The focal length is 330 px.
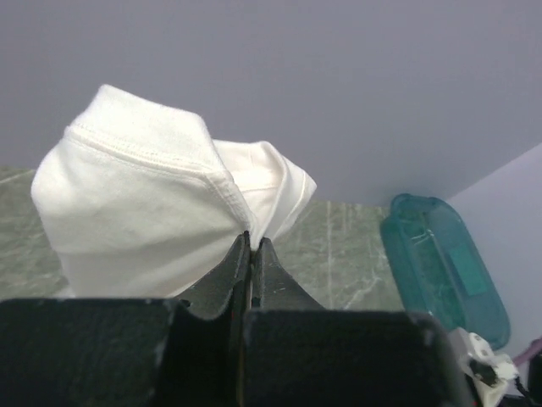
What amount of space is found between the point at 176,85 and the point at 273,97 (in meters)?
0.14

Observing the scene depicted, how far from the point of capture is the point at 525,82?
1.835ft

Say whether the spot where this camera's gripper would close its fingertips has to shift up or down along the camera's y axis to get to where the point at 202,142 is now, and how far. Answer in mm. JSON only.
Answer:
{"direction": "up", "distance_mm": 46}

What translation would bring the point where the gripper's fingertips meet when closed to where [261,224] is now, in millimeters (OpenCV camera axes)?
(2, -9, 3)

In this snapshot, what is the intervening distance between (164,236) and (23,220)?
1.557 ft

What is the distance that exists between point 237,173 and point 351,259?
61.4 cm

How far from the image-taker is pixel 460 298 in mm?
817

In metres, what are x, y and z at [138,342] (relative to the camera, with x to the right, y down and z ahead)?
(-0.013, 0.013, 0.031)

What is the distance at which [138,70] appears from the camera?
43.3 cm

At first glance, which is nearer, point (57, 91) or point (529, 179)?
point (57, 91)

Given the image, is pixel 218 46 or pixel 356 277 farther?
pixel 356 277

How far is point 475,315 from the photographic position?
78.3 centimetres

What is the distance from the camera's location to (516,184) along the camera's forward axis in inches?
29.87

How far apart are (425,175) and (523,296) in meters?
0.34

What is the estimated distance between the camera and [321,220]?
76.0cm

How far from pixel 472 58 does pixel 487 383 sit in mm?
445

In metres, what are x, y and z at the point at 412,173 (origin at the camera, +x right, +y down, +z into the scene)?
(0.327, -0.074, 0.759)

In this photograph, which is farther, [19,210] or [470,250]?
[470,250]

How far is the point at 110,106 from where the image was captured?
0.15m

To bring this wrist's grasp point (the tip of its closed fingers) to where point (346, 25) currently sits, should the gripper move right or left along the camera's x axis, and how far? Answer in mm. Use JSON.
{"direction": "right", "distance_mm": 105}

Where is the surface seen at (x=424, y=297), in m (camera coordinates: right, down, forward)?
(0.325, 0.192, 0.690)

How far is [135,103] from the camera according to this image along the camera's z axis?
0.15 metres

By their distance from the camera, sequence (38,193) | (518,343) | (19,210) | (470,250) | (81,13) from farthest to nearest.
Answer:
(470,250) > (518,343) > (19,210) > (81,13) > (38,193)

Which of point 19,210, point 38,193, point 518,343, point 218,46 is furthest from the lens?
point 518,343

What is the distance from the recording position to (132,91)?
1.504ft

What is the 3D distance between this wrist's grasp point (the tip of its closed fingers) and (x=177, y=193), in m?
0.04

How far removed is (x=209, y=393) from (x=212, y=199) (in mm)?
97
